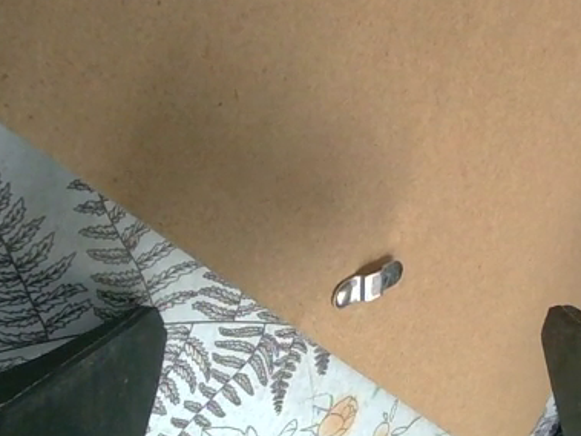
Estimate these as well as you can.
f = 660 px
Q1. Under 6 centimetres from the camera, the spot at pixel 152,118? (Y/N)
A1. N.

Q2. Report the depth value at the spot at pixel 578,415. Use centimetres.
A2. 11.9 centimetres.

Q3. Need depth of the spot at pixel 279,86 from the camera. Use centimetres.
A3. 13.5 centimetres.

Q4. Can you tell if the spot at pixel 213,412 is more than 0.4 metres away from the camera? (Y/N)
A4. N.

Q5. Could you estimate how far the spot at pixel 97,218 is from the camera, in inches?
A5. 5.5 inches.

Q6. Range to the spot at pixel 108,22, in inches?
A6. 4.2 inches.

